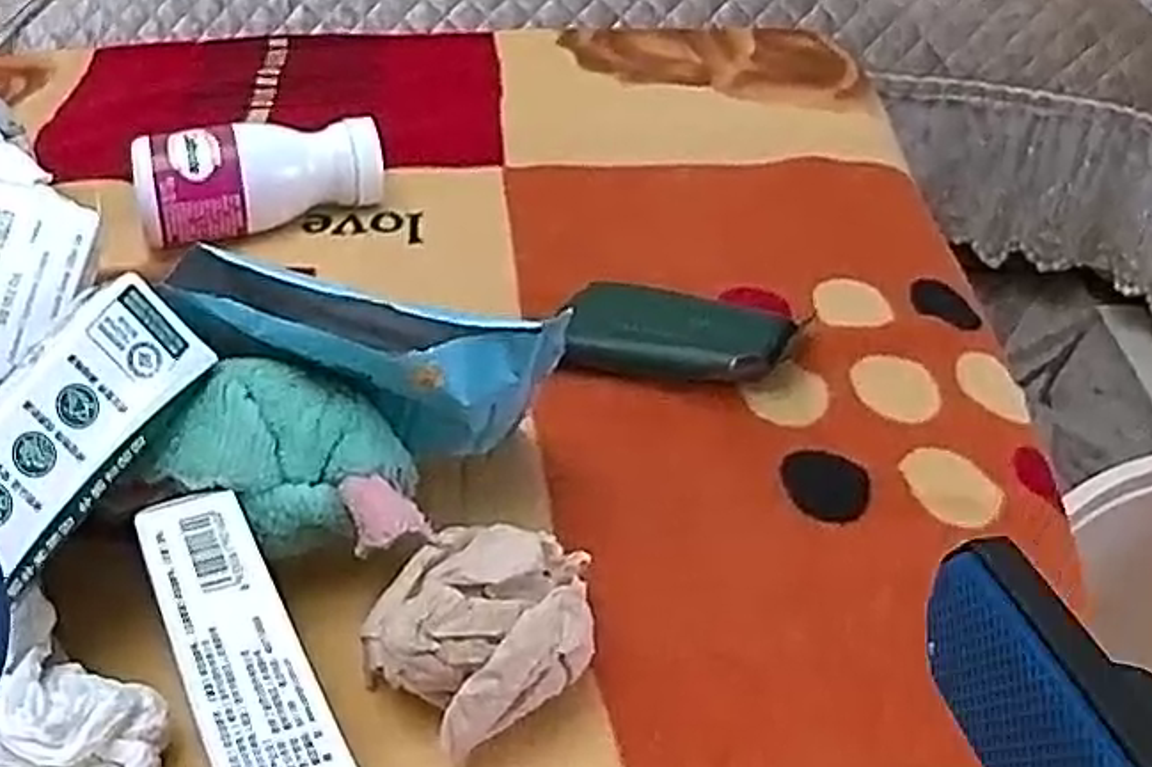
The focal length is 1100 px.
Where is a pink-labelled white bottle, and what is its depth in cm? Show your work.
Pixel: (210, 183)
Edges: (134, 194), (382, 158)
Span in the image = sqrt((382 - 134)^2 + (194 - 158)^2) = 251 px
Physical span ≈ 10.8 cm
Distance from the camera = focal length * physical span / span in the image = 1100 * 10.8 / 251 = 47.3 cm
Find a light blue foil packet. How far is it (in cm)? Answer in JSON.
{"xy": [457, 384], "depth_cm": 29.0}
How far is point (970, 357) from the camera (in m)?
0.350
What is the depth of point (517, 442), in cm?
34.8
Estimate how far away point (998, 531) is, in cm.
28.6
